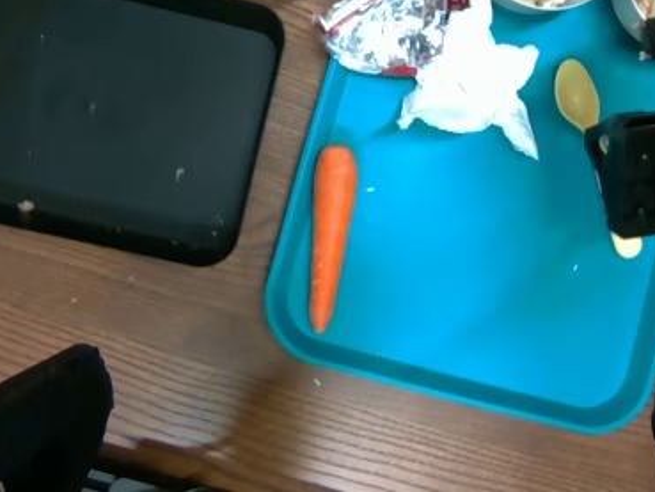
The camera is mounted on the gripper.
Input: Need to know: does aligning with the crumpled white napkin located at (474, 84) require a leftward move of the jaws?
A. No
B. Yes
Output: A. No
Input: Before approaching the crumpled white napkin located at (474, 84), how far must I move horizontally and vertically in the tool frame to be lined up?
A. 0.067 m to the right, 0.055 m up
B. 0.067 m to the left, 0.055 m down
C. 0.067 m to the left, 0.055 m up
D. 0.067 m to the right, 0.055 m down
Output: D. 0.067 m to the right, 0.055 m down
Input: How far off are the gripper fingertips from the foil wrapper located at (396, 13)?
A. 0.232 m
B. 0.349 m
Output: B. 0.349 m
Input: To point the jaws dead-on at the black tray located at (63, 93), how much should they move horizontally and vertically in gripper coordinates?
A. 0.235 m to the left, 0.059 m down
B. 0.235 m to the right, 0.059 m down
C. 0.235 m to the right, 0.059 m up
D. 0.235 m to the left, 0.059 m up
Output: A. 0.235 m to the left, 0.059 m down
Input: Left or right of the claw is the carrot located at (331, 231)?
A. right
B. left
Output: B. left
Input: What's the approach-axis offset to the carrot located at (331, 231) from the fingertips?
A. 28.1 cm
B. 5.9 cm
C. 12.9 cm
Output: A. 28.1 cm
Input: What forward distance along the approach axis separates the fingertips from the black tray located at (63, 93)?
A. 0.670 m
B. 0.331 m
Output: B. 0.331 m
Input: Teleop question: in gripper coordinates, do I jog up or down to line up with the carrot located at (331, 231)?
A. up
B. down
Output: B. down
